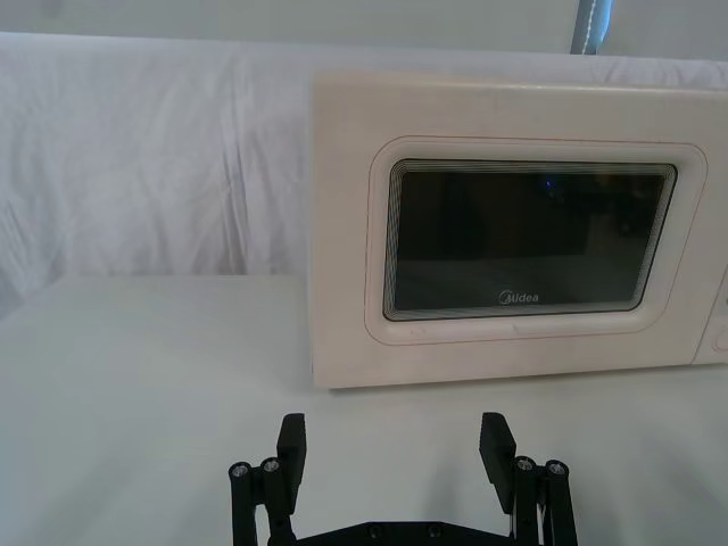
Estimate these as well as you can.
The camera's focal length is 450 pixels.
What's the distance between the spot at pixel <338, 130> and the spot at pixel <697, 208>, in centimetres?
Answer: 29.7
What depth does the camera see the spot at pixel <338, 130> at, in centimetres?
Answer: 29.1
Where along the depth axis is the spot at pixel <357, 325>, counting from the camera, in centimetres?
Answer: 35.2
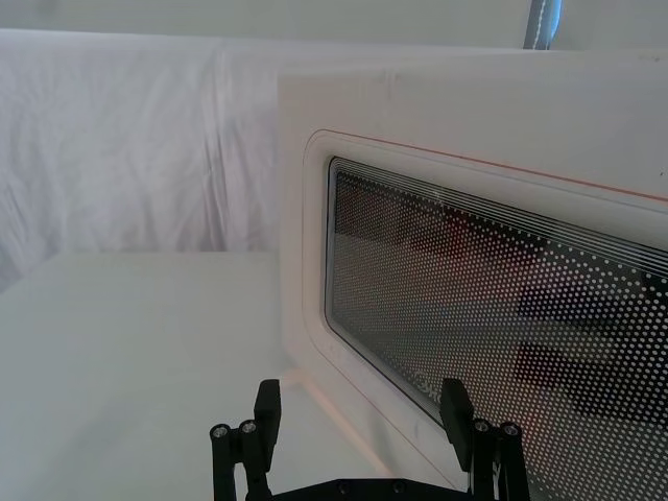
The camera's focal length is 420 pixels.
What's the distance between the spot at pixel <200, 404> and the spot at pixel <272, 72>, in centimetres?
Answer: 48.5
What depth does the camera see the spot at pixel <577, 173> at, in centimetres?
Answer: 14.2
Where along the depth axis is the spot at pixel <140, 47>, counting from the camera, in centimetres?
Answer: 59.4
